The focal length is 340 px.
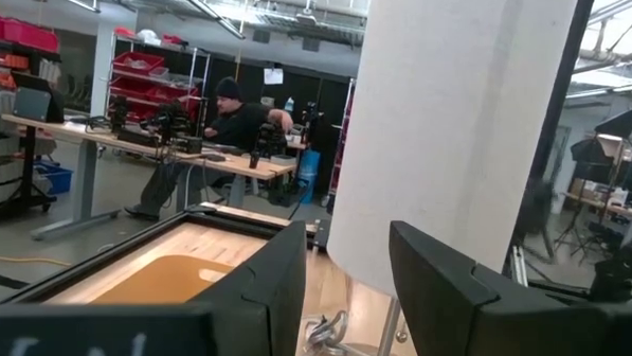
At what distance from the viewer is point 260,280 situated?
2.64 inches

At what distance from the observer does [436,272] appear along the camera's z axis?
0.073 metres

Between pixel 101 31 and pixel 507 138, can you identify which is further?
pixel 101 31

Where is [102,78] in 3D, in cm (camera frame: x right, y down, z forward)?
(-300.4, -139.1, 480.7)

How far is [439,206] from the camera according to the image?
251 mm

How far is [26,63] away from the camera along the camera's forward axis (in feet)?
7.886

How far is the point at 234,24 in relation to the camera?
16.353 feet

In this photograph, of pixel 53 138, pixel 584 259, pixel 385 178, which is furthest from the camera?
pixel 584 259

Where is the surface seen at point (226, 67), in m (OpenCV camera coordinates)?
(-1.279, -1.575, 4.883)

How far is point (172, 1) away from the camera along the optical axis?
4.804m

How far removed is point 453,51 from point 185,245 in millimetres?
610

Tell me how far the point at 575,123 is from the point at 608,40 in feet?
3.219

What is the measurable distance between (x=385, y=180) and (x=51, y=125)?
2.653 metres

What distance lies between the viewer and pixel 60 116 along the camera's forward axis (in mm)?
2388

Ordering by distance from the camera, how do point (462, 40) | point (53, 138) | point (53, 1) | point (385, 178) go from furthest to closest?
point (53, 1) → point (53, 138) → point (385, 178) → point (462, 40)

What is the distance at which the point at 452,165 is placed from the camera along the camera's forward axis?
0.244m

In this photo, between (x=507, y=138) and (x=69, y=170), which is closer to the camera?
(x=507, y=138)

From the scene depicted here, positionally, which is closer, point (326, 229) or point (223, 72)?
point (326, 229)

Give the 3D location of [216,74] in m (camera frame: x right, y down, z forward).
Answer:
(-1.412, -1.467, 4.876)

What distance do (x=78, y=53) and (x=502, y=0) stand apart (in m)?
5.854

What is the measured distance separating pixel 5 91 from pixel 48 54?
16.39 inches

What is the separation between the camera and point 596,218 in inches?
149.47

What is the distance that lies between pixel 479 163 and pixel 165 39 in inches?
212.02
